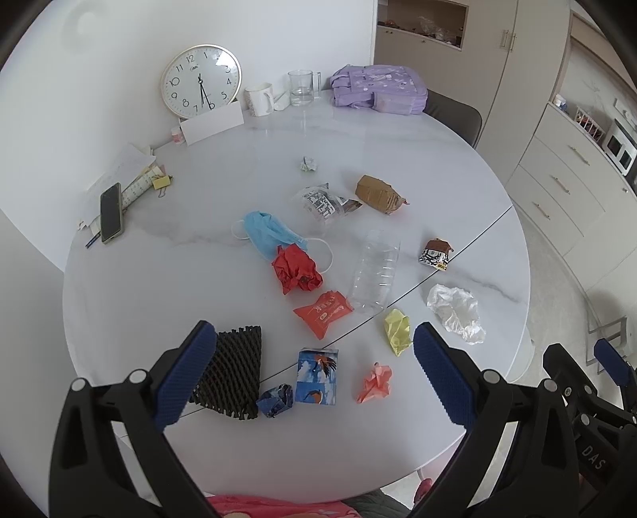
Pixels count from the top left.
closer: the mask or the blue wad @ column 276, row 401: The blue wad
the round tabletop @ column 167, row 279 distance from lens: 387 mm
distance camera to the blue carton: 276 mm
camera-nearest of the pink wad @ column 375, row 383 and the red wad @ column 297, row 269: The pink wad
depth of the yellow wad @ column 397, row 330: 316 mm
